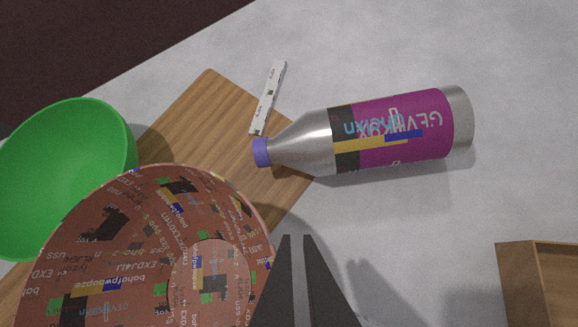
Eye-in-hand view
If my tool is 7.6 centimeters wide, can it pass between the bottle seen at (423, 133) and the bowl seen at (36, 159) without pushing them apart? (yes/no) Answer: yes
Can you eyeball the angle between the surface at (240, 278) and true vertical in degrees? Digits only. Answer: 90
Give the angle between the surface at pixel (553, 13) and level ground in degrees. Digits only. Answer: 0
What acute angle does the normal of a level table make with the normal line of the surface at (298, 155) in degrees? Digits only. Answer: 50
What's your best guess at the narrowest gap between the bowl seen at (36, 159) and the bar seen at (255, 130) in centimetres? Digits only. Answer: 12.0
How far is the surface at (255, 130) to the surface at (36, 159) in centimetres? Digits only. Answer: 27.1
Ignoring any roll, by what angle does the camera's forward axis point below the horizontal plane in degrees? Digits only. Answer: 67
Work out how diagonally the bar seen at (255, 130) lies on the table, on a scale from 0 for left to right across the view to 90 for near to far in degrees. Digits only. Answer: 74
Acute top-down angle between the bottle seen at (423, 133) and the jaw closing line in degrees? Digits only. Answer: 6
